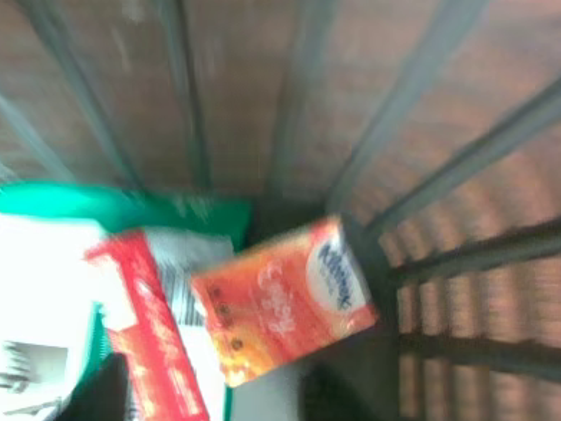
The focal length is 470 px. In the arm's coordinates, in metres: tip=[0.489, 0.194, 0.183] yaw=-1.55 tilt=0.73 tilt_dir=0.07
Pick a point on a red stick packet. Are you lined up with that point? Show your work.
Red stick packet: at (142, 329)
Spot straight below the gripper: (224, 362)
Offset right in the picture: about -0.040 m
Offset up in the picture: about 0.014 m
Picture right, in the arm's axes = (cos(yaw), sin(yaw)) = (cos(-1.55), sin(-1.55)) = (0.021, -1.000)
Picture up, in the arm's axes = (-sin(yaw), cos(yaw)) = (1.000, 0.021)
Move = offset right * picture right + offset up * picture up = -0.040 * (0.021, -1.000) + 0.014 * (1.000, 0.021) = (0.013, 0.040) m
Goal = tip + move = (0.489, 0.194) + (0.013, 0.040) = (0.502, 0.234) m
Length of the move = sqrt(0.013^2 + 0.040^2) = 0.042 m
Lined up (within 0.02 m)? 0.042 >= 0.02, so no
